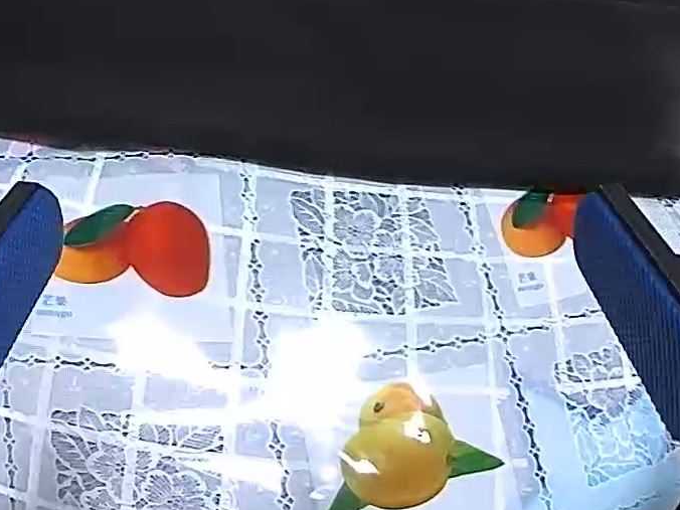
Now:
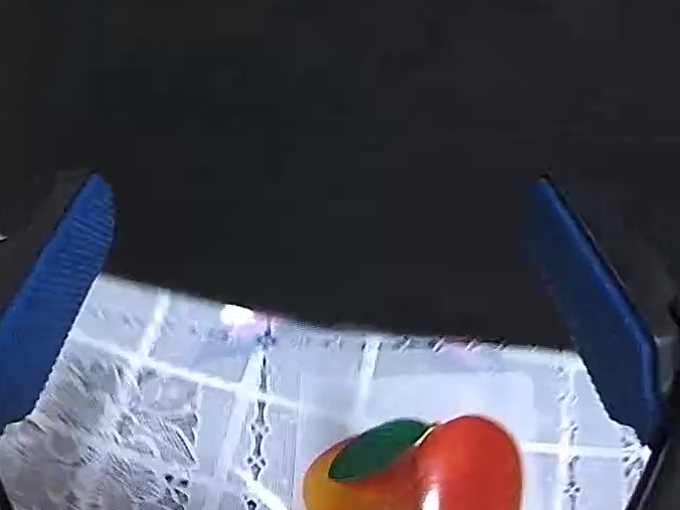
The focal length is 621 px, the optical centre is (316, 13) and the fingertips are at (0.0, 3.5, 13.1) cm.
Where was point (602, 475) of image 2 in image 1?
[281, 258]
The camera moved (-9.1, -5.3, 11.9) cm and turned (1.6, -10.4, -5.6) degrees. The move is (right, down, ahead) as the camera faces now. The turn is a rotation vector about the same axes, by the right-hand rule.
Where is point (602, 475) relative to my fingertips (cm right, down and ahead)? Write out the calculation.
Match in image 1: (281, 258)
Lens distortion: too large to triangulate
Estimated depth: about 17.8 cm
Right of the camera: about 11.5 cm
Down from the camera: about 18.6 cm
Offset = (right, down, depth) - fingertips = (11.5, 18.6, 17.8) - (0.0, 3.5, 13.1) = (11.5, 15.1, 4.7) cm
Is that point where the fingertips would close? no
